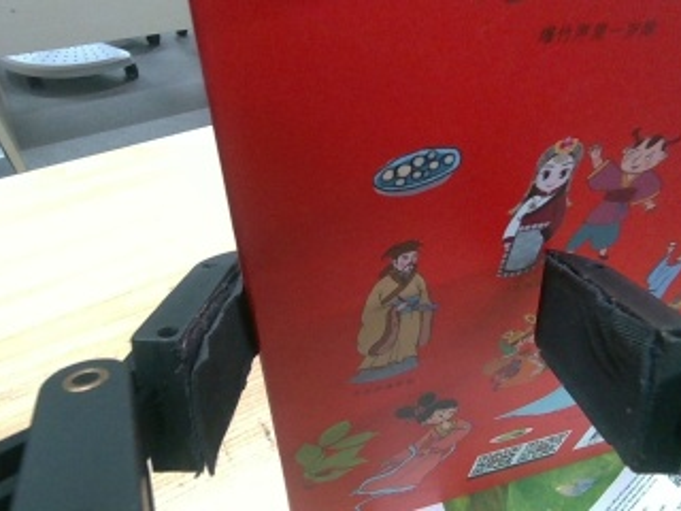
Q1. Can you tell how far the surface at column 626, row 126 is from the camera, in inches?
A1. Approximately 3.0 in.

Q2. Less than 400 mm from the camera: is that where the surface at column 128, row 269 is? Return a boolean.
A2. true

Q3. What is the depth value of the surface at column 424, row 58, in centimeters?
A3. Estimated at 6.1 cm.

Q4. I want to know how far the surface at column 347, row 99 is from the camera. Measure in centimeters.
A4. Estimated at 6.2 cm.

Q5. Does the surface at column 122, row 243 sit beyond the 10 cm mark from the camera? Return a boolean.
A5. true

